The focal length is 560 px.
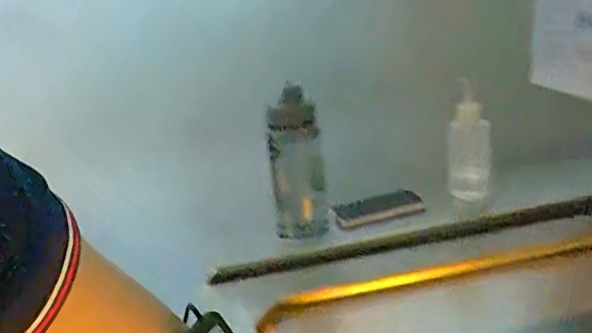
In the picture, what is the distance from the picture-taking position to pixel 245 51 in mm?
925

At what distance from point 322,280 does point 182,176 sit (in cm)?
41.5

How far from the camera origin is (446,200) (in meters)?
1.05

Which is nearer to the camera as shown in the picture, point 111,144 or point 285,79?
point 285,79

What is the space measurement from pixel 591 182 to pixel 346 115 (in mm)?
555

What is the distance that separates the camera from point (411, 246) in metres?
0.90

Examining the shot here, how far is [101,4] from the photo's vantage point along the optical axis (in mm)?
1184

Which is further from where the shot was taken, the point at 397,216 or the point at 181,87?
the point at 181,87

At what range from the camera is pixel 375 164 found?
125.7 centimetres

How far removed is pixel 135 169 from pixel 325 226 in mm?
433

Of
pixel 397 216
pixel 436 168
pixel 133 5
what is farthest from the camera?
pixel 133 5

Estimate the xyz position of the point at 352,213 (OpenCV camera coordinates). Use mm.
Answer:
(94, 77, 929)

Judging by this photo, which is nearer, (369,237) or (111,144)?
(369,237)

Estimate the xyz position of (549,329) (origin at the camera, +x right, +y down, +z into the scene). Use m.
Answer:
(0.391, 0.252, 0.867)

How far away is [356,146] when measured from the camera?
137.7 centimetres

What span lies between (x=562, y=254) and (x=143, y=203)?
0.78 metres

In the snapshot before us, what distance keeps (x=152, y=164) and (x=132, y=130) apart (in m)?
0.09

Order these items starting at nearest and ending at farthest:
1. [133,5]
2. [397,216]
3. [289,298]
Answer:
[289,298] < [397,216] < [133,5]

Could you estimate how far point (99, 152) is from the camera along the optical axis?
1191 millimetres

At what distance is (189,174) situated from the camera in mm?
1090

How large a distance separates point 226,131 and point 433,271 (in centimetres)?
43.1

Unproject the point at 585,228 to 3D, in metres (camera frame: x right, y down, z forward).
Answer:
(0.458, 0.098, 0.889)

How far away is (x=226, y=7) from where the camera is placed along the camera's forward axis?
37.80 inches
